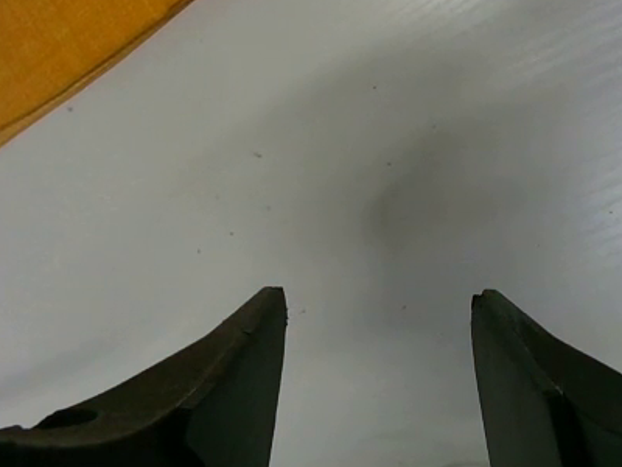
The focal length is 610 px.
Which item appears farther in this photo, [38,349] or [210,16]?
[38,349]

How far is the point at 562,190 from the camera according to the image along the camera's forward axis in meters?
0.19

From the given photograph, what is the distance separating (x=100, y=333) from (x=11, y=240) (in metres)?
0.05

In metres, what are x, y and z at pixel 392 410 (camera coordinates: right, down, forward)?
(0.033, 0.070, 0.245)

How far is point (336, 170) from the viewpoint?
0.21m

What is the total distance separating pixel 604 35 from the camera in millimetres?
166

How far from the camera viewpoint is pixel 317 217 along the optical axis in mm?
222

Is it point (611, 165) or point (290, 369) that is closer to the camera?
point (611, 165)

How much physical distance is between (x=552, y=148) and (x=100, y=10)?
6.16 inches

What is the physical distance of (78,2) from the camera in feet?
0.70

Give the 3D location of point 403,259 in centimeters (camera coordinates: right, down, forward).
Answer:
(3.3, 0.9, 21.7)

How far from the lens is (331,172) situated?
214mm

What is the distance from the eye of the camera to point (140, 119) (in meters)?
0.23

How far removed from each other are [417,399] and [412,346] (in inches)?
0.95

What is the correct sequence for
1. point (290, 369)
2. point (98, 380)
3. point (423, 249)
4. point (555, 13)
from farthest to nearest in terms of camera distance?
point (98, 380), point (290, 369), point (423, 249), point (555, 13)

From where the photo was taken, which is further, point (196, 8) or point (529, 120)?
point (196, 8)

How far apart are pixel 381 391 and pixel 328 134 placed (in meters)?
0.10

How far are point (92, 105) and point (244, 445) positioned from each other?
170 millimetres

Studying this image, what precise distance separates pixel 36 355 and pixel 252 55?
183mm

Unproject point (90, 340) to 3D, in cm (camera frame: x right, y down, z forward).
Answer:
(-9.6, 4.7, 28.5)

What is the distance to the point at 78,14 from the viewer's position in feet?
0.71

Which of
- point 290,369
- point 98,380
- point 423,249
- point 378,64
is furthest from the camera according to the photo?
point 98,380

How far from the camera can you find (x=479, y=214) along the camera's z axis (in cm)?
20.1
